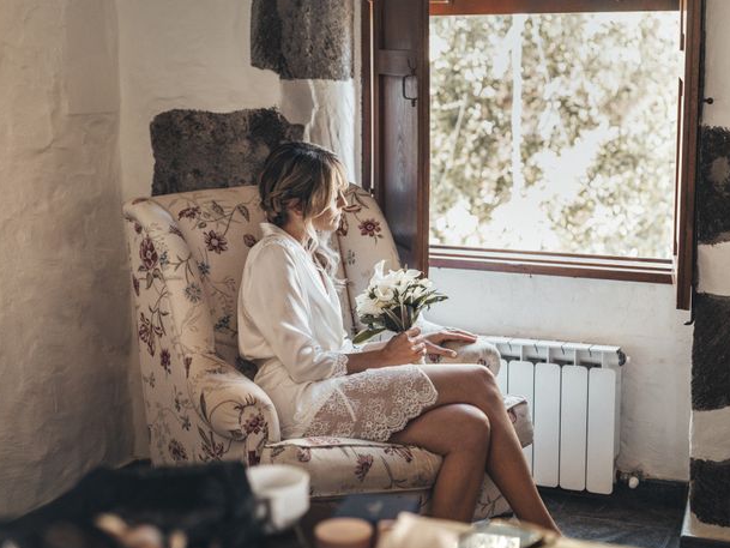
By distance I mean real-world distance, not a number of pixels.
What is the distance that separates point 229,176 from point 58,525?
204cm

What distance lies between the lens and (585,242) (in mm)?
3875

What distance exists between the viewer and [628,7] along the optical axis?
347 centimetres

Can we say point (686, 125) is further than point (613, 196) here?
No

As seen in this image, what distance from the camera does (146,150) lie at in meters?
3.42

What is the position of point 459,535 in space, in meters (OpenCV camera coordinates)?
(0.15, 0.41, 1.68)

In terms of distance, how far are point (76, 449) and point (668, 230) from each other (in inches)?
82.8

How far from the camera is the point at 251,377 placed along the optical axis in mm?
3050

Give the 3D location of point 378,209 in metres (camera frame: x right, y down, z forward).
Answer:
(0.04, -0.20, 3.37)

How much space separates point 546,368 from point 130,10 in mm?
1769

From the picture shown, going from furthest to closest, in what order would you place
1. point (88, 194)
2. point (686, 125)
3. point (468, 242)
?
point (468, 242) > point (88, 194) > point (686, 125)

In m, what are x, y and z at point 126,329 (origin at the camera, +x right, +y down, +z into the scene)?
(-0.78, 0.18, 3.53)

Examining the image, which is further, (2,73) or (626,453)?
(626,453)

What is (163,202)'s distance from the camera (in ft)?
9.82

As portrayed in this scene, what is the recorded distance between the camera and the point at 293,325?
275cm

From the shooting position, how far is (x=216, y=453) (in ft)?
8.93

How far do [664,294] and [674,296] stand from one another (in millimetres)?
33

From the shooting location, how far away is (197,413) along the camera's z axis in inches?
108

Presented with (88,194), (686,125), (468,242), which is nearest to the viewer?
(686,125)

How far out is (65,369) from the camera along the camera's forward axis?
3247 millimetres

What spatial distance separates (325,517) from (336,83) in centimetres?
204

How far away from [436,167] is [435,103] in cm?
24

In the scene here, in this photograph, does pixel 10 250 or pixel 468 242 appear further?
pixel 468 242
